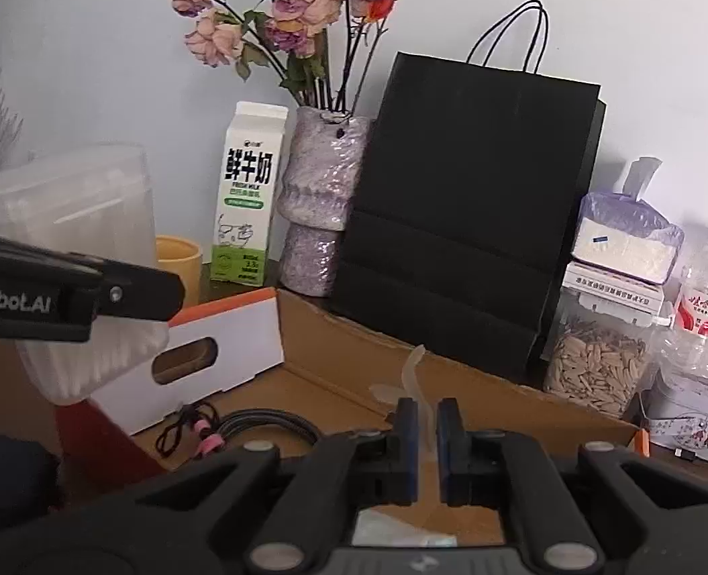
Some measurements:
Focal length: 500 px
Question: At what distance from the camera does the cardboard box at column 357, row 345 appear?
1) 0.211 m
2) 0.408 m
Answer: 2)

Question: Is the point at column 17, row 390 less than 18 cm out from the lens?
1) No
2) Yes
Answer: 1)

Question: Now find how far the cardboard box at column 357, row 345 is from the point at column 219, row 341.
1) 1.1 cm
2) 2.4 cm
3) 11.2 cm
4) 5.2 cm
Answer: 3)

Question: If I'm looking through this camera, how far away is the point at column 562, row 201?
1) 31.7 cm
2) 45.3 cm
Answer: 2)

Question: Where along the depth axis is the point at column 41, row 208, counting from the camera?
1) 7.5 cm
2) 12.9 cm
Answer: 2)

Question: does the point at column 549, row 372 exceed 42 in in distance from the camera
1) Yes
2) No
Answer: 2)

